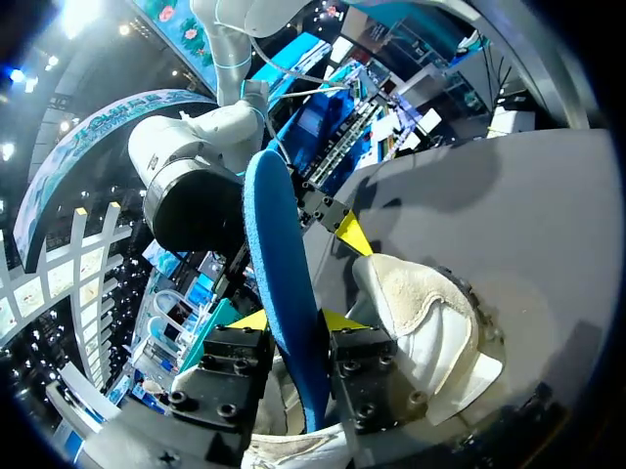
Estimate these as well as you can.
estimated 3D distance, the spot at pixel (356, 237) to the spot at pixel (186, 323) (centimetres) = 638.9
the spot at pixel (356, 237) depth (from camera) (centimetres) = 13.8
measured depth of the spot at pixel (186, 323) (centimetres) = 482.7
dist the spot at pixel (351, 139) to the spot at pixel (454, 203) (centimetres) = 249.1
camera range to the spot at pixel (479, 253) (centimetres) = 14.3
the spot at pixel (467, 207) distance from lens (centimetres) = 18.8
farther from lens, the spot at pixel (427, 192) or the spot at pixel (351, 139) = spot at pixel (351, 139)
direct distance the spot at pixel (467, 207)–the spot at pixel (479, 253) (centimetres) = 7.2
